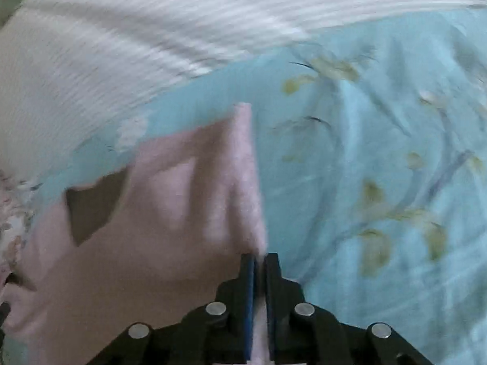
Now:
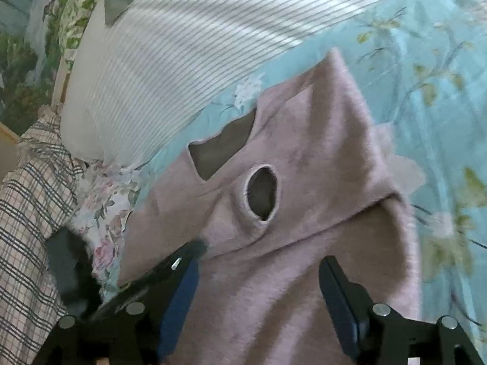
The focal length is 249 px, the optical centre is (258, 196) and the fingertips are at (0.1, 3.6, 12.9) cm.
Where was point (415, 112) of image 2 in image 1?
[339, 279]
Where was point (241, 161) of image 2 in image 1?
[102, 243]
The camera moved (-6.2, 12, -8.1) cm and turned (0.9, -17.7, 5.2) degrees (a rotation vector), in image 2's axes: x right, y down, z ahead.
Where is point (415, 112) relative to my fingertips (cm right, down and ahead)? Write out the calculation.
Same point in image 1: (339, 279)
Lens distortion: too large to triangulate
Estimated depth ≈ 18.5 cm
Right of the camera ≈ 14.4 cm
Down from the camera ≈ -7.7 cm
Offset = (right, down, depth) - fingertips = (14.4, -7.7, 18.5) - (0.1, 3.6, 12.9) = (14.3, -11.3, 5.6) cm
Would closing now pinch that exact spot? no
